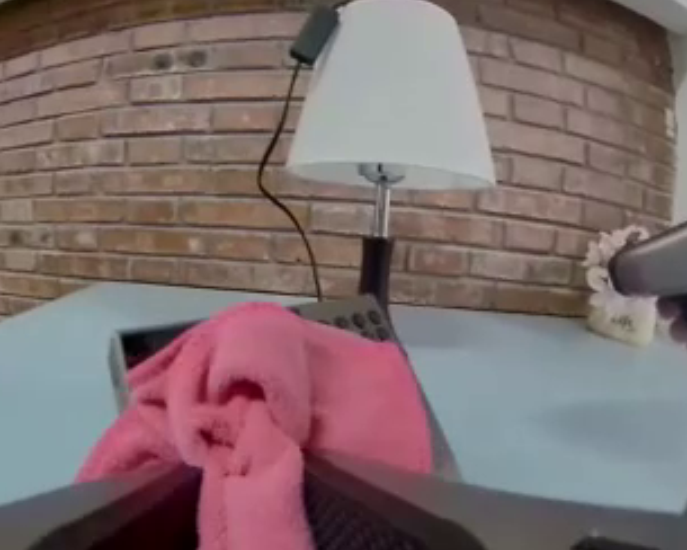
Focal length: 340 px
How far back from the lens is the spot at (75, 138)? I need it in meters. Around 0.511 meters.
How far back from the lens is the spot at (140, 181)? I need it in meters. Around 0.547 meters.
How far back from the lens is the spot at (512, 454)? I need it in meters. Around 0.250 meters.
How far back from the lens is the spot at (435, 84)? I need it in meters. Around 0.283 meters.
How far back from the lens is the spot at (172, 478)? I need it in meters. Around 0.072 meters.
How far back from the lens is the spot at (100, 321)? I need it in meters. Around 0.360 meters.
